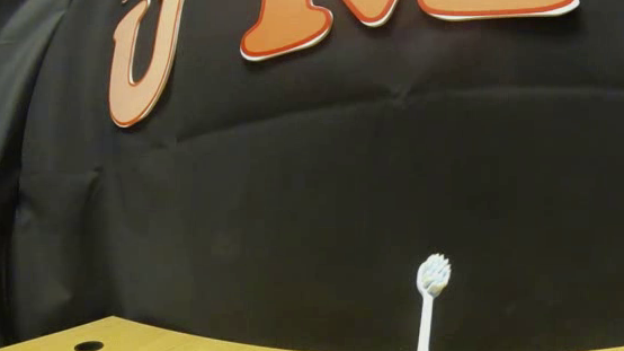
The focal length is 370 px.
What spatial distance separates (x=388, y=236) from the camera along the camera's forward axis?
13.31 inches

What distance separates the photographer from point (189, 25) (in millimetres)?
461

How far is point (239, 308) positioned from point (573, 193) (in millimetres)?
417

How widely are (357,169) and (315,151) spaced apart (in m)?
0.050

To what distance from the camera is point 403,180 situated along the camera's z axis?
0.326m

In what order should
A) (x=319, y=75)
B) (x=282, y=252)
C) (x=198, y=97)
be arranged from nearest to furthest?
(x=319, y=75), (x=282, y=252), (x=198, y=97)

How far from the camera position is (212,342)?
1.507ft

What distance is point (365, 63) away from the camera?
336 mm

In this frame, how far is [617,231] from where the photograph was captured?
9.11 inches

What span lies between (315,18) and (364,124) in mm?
147

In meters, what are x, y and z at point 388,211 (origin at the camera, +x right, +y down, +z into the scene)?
(0.072, 0.039, 0.336)

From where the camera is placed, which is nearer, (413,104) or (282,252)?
(413,104)

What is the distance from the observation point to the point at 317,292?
0.382 m

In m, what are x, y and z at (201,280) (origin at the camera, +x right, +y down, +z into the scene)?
(-0.161, 0.154, 0.467)

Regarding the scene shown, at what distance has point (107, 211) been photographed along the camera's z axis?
576 millimetres

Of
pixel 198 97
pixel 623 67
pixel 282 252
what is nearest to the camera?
pixel 623 67

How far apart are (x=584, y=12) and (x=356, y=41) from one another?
0.222m

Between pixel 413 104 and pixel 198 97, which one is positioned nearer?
pixel 413 104

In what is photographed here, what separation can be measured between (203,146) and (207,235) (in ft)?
0.415

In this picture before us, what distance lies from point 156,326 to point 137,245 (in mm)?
164

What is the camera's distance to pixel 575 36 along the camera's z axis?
23.7 cm

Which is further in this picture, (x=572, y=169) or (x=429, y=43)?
(x=429, y=43)

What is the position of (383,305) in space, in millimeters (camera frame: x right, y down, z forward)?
(70, 152, 347)
